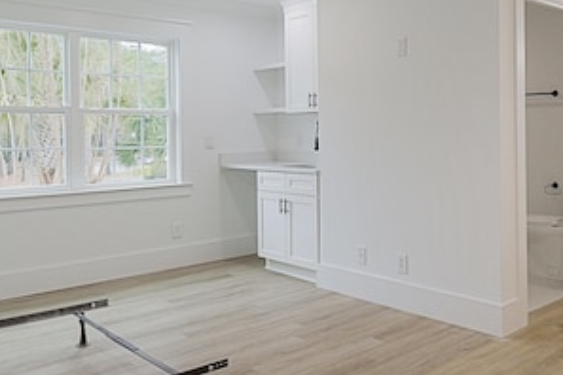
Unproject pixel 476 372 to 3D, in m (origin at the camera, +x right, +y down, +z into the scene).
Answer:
(1.02, 0.96, 3.05)

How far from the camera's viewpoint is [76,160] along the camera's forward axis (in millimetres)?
5439

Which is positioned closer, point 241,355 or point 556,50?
point 241,355

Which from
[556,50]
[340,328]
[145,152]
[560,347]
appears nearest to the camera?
[560,347]

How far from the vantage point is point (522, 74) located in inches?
138

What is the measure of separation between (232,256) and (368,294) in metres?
2.12

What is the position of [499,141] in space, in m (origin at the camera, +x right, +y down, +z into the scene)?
(1.32, -0.28, 3.42)

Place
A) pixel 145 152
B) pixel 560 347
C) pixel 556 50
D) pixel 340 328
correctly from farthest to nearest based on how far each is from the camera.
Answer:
pixel 145 152
pixel 556 50
pixel 340 328
pixel 560 347

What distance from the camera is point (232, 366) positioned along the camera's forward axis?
343cm

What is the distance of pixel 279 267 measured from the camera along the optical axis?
5465mm

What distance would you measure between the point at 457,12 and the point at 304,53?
6.22 ft

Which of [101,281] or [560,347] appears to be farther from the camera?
[101,281]

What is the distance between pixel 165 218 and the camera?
584cm

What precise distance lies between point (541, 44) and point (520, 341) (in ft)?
9.31

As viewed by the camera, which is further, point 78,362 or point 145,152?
point 145,152

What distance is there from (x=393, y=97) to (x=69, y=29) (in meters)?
2.89

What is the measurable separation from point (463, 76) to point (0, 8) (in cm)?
362

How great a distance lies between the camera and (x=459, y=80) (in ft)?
11.8

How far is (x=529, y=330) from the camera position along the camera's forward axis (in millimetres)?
3577

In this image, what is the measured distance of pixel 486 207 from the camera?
3522mm

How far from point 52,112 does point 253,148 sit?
73.9 inches

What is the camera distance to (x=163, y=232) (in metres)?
5.83

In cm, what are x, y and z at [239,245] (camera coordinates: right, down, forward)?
(-38, 57, 629)
